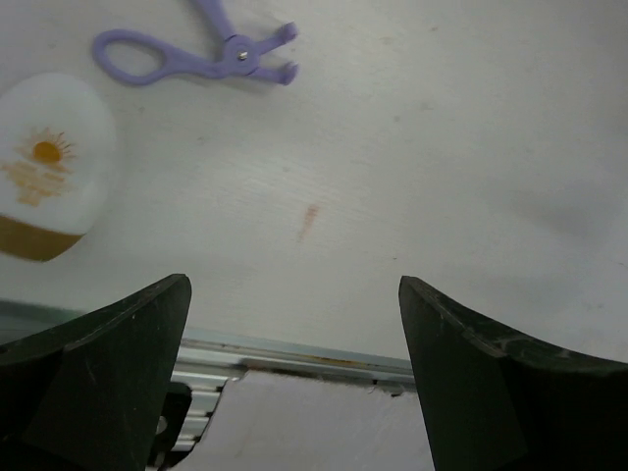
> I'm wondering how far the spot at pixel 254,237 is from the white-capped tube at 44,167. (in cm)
12.4 centimeters
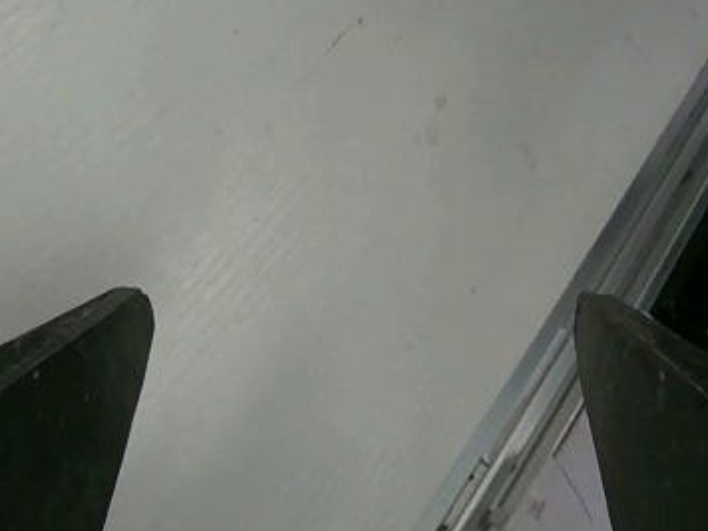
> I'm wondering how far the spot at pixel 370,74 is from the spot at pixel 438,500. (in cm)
17.6 centimeters
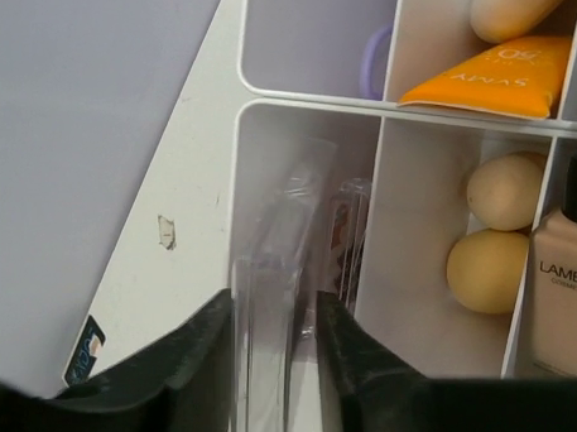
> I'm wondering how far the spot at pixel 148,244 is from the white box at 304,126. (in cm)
29.0 centimeters
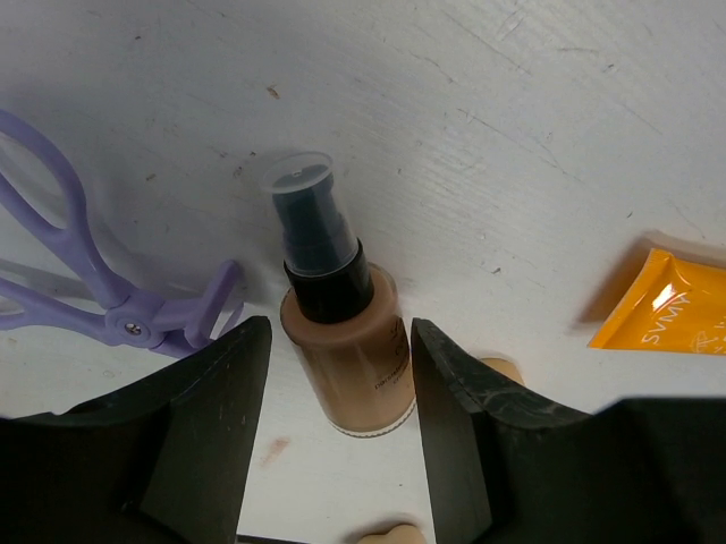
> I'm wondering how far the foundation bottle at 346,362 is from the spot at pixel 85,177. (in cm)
8.9 centimeters
